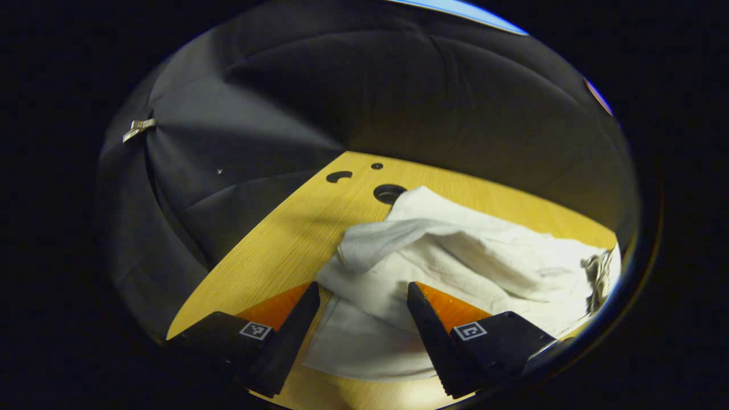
does the camera sit more than 0.033 m from the spot at (247, 313) yep
Depth to the spot at (495, 279), please. (Unit: m) I'd say 0.138 m.
The spot at (508, 167) — depth (m)? 0.270 m, roughly.
How far is the spot at (339, 201) from where the picture was taken (m)? Depth: 0.261 m.
